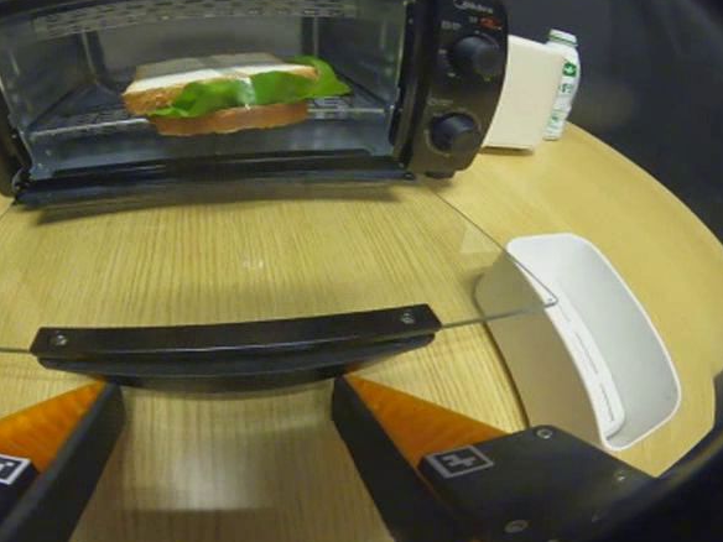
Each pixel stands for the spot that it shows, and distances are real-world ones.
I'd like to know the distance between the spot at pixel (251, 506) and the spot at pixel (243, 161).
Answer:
The distance is about 0.256 meters.
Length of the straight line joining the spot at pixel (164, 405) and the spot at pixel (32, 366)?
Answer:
Around 0.088 meters, point to point.
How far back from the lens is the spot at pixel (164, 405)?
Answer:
I'd estimate 0.140 meters.
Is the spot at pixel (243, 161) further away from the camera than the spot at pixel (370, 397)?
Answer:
yes
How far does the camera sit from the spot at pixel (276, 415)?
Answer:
The depth is 0.161 meters.
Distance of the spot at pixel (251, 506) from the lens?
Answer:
The camera is 0.125 meters from the spot at pixel (251, 506).
